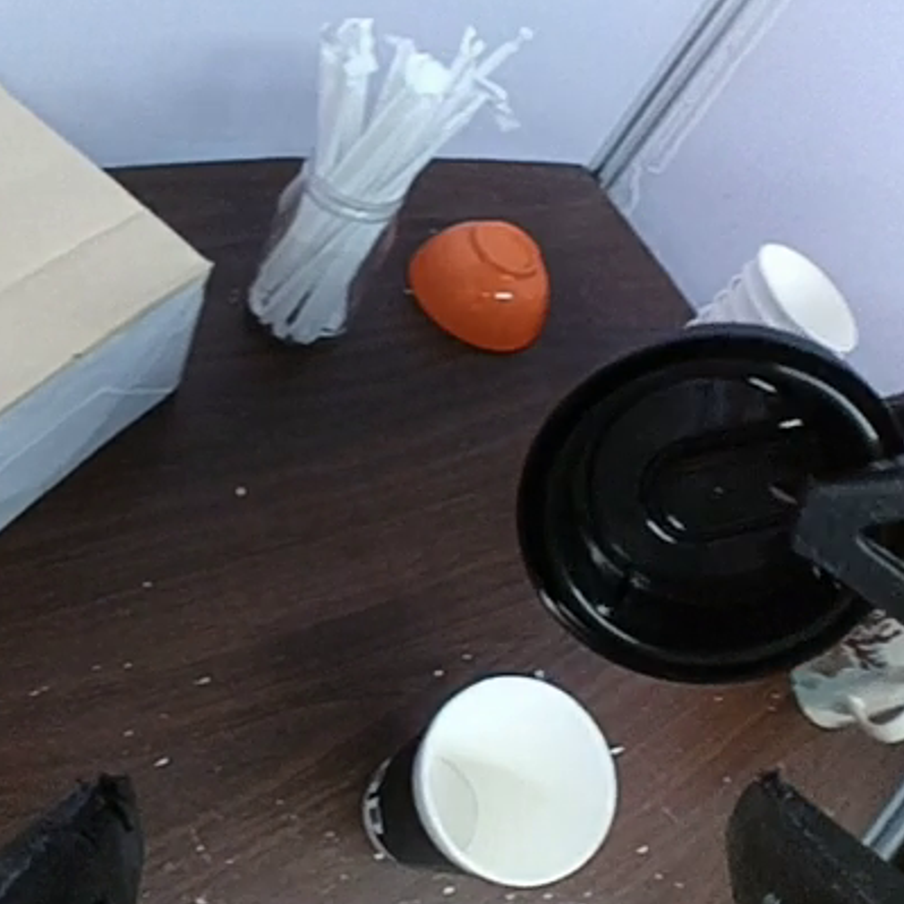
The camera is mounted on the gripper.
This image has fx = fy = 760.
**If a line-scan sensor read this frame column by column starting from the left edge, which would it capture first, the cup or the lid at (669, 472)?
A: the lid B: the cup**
B

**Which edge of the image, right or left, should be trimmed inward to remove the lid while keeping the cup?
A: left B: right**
B

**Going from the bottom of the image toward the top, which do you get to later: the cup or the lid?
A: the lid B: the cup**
A

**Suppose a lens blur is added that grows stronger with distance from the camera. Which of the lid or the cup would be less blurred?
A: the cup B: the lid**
B

